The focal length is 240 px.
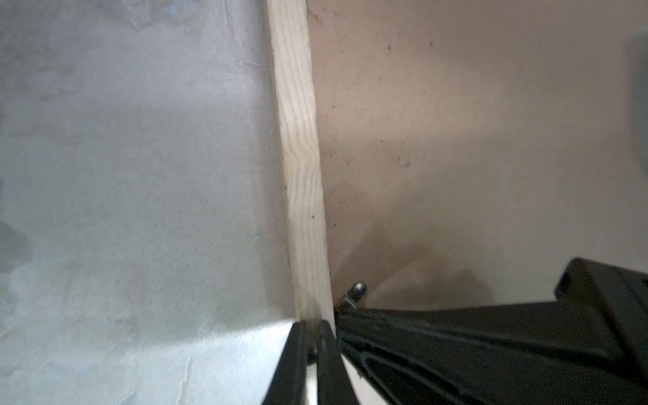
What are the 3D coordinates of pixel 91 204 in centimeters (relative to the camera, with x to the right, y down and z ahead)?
(-9.3, 0.1, 9.0)

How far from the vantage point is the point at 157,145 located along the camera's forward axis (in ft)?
0.305

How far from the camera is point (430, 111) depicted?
0.119 m

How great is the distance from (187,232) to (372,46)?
0.112 metres

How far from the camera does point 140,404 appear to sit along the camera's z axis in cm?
10.2

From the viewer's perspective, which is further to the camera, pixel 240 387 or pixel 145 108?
pixel 240 387

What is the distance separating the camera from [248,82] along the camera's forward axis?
0.098 metres

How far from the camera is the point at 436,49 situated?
11.6 centimetres

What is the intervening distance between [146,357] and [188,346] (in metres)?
0.017

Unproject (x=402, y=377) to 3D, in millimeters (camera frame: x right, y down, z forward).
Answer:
(30, 63, 95)

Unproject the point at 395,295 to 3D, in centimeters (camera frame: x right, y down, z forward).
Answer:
(3.6, 4.4, 12.5)

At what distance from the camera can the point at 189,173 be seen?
0.317 feet

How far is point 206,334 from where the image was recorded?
10.5cm

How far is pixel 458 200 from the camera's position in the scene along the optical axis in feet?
0.420

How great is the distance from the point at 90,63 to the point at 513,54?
0.191 metres

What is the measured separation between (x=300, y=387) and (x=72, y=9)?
144 millimetres

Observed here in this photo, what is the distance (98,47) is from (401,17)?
12.6 centimetres

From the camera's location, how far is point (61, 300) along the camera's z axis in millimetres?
91

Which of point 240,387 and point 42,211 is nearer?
point 42,211

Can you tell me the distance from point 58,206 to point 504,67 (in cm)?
21.0
